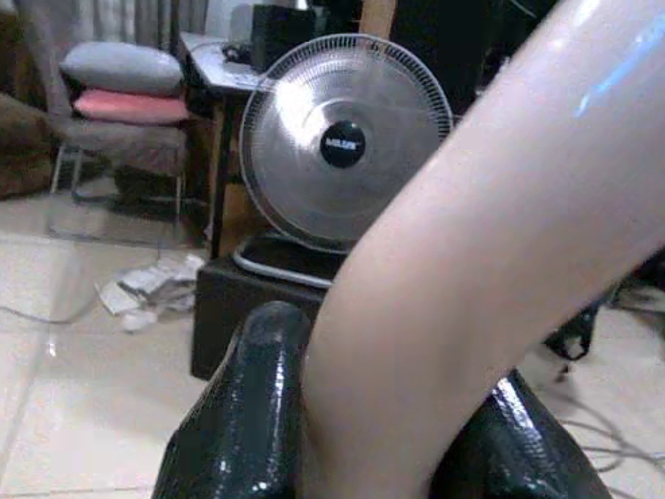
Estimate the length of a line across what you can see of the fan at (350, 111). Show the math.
Physical size ~ 41.8 cm
Endpoints: (263, 213), (404, 49)
Size in the image = sqrt((404 - 263)**2 + (213 - 49)**2) = 216 px
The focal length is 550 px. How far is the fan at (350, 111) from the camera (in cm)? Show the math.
Distance from the camera = focal length * physical size / size in the image = 550 * 41.8 / 216 = 106.4 cm
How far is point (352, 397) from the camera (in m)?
0.062
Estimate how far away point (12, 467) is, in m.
0.980
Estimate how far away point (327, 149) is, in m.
1.080
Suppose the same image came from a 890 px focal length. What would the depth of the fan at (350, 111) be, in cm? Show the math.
Distance from the camera = focal length * physical size / size in the image = 890 * 41.8 / 216 = 172.2 cm
